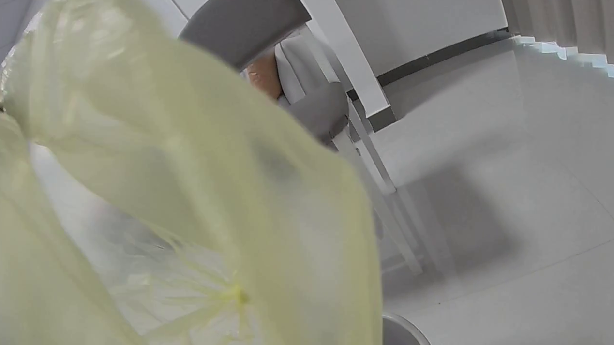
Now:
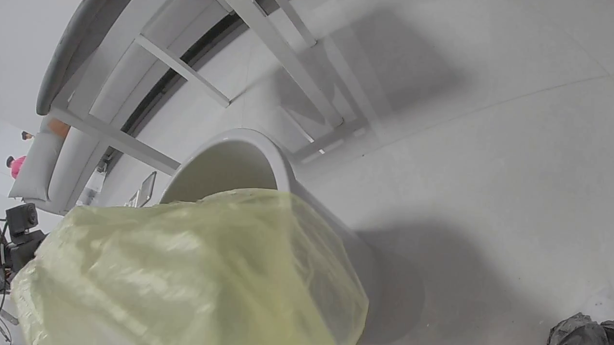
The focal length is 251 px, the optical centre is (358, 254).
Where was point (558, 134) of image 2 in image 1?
[582, 294]
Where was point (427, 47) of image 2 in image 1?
[487, 212]
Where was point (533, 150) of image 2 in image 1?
[563, 308]
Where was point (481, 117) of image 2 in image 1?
[527, 281]
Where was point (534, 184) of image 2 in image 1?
[563, 334]
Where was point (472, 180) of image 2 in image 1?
[519, 331]
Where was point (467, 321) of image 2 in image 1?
out of view
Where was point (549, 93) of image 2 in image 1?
[577, 258]
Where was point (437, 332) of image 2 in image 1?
out of view
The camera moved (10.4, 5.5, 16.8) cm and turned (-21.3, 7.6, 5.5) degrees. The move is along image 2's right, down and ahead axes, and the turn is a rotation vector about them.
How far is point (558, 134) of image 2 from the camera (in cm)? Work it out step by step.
Same point in image 1: (582, 294)
Lens distortion: too large to triangulate
Depth by eye ≈ 28.9 cm
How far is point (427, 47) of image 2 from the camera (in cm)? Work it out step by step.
Same point in image 1: (487, 212)
Lens distortion: too large to triangulate
Depth by eye ≈ 41.8 cm
